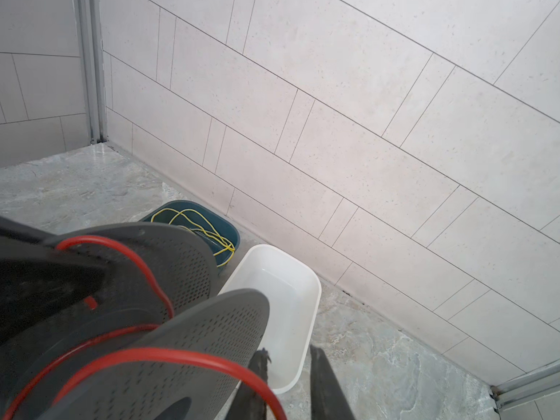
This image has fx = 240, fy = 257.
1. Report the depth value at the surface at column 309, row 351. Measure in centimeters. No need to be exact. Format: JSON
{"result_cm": 44}
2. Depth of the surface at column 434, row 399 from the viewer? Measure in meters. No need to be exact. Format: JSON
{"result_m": 0.46}
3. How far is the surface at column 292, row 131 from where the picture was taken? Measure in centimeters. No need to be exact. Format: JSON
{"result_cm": 51}
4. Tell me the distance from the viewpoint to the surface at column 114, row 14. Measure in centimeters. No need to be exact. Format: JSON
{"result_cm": 54}
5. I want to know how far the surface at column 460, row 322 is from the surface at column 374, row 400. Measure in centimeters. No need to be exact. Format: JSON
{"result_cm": 28}
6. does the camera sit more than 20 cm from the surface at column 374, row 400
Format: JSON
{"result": true}
